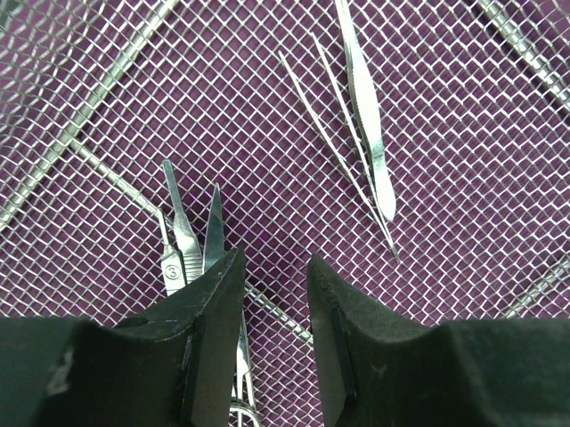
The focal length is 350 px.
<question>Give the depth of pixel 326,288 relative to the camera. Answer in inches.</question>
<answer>3.9 in, roughly.</answer>
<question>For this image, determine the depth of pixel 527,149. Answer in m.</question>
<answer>It's about 0.153 m away.</answer>
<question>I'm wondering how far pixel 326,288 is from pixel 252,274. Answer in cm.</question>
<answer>6.6 cm</answer>
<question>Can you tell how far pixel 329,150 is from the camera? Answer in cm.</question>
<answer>14.9 cm or so.</answer>
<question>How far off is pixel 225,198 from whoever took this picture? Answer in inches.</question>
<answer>Roughly 6.0 in.</answer>
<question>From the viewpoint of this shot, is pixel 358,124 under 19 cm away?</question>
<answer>Yes.</answer>
